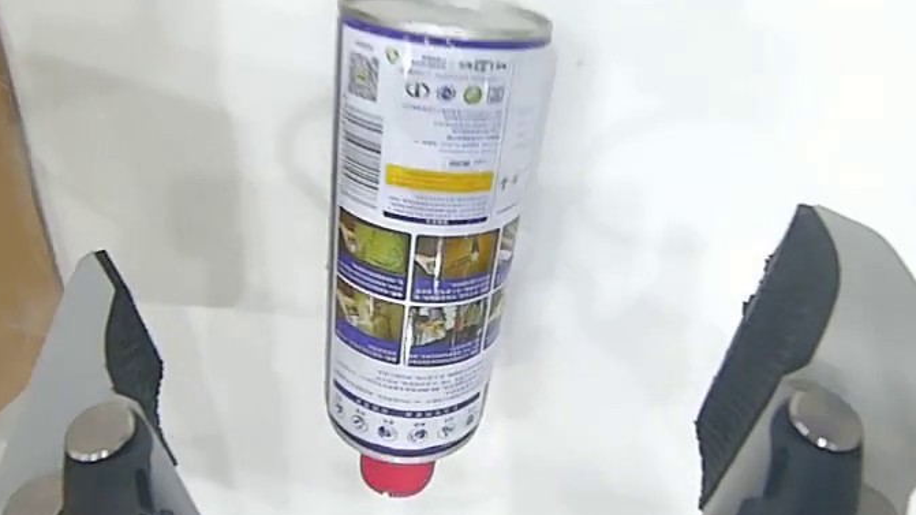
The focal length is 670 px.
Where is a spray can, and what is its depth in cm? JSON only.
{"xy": [444, 81], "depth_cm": 18.1}
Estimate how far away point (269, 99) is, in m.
0.26
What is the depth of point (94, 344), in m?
0.10
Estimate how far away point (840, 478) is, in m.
0.07
